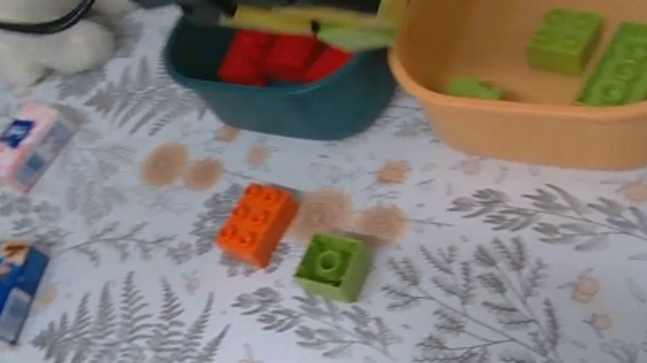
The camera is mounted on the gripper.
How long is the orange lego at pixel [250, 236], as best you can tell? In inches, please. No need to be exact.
2 inches
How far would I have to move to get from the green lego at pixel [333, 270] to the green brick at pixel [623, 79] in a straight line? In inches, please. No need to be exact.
8 inches
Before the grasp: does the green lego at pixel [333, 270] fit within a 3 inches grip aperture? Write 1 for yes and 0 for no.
1
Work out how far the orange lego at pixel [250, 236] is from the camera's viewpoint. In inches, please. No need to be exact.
15 inches
